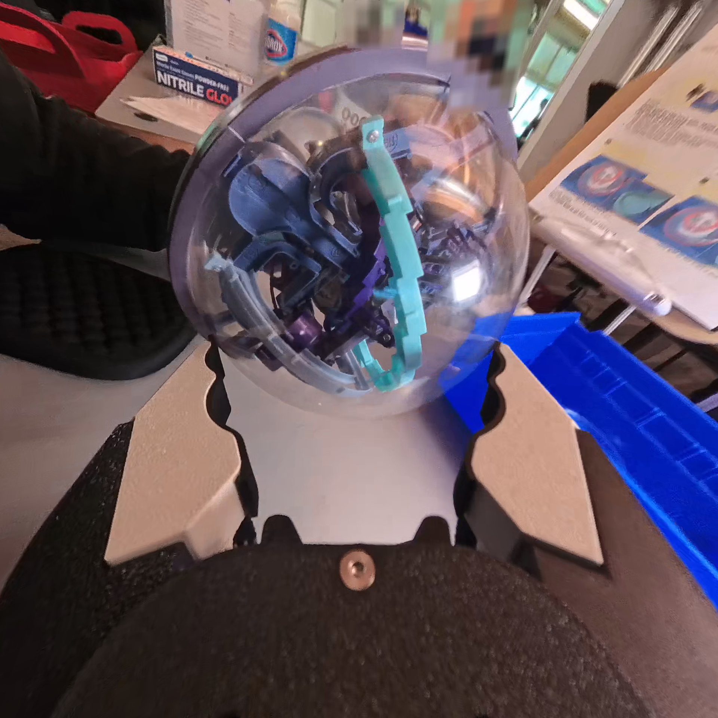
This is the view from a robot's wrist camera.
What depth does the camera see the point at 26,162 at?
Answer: Seen from the camera, the point at 26,162 lies at a depth of 24.4 cm.
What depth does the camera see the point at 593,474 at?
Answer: Seen from the camera, the point at 593,474 lies at a depth of 7.0 cm.
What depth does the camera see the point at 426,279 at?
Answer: Seen from the camera, the point at 426,279 lies at a depth of 10.5 cm.
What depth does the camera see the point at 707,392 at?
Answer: Seen from the camera, the point at 707,392 lies at a depth of 137.5 cm.
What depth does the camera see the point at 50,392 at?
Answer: Seen from the camera, the point at 50,392 lies at a depth of 22.3 cm.
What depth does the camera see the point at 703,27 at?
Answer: Seen from the camera, the point at 703,27 lies at a depth of 320.4 cm.
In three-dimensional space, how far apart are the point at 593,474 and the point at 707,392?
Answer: The point at 707,392 lies at a distance from the point at 593,474 of about 202.0 cm.
